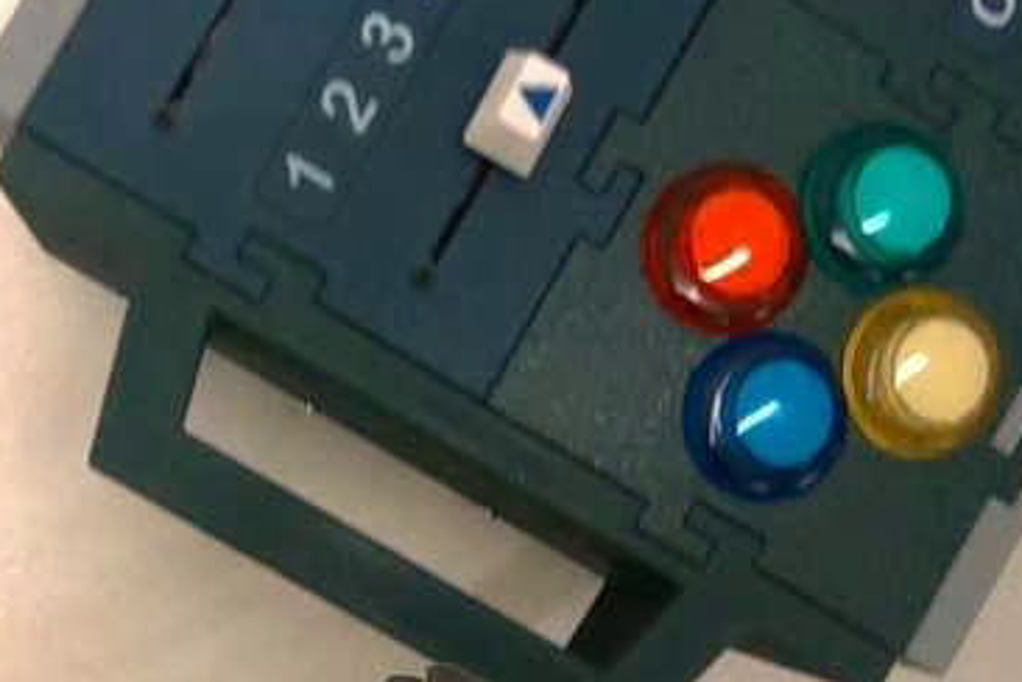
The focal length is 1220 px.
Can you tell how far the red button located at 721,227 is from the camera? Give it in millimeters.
228 mm
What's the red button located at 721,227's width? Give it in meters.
0.03 m
